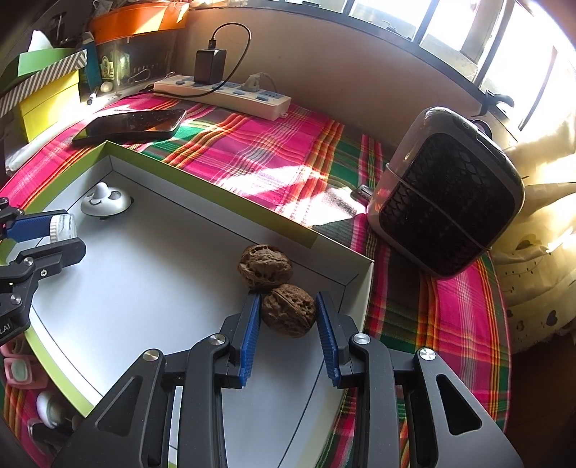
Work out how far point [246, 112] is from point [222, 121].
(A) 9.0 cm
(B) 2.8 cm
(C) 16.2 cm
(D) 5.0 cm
(D) 5.0 cm
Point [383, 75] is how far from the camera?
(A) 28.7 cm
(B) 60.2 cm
(A) 28.7 cm
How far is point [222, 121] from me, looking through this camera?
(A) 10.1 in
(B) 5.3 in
(A) 10.1 in
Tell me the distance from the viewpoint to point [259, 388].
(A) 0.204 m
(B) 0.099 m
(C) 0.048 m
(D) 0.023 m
(B) 0.099 m
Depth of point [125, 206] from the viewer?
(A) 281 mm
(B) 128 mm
(B) 128 mm
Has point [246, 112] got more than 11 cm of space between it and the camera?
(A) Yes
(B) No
(A) Yes
